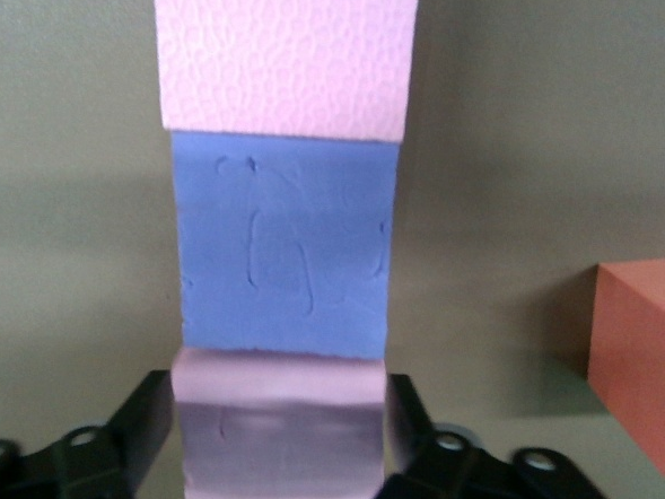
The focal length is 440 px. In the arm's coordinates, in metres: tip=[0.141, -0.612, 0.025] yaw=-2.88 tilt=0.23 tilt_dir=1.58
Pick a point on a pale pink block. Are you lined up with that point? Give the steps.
Pale pink block: at (277, 435)
Spot straight below the gripper: (279, 401)
Error right in the image: about 0.003 m
Error up in the image: about 0.013 m (measured parallel to the ground, though from here the point appears below the landing spot)
Image right, in the arm's axes = (cos(yaw), sin(yaw)) = (cos(-2.88), sin(-2.88)) = (-0.966, -0.259)
Image up, in the arm's axes = (-sin(yaw), cos(yaw)) = (0.259, -0.966)
Move = error right * image right + error up * image up = 0.003 * (-0.966, -0.259) + 0.013 * (0.259, -0.966) = (0.000, -0.013) m
New position = tip + move = (0.141, -0.612) + (0.000, -0.013) = (0.141, -0.625) m
Distance to move = sqrt(0.000^2 + (-0.013)^2) = 0.013 m
Lined up (within 0.02 m)? 0.013 < 0.02, so yes
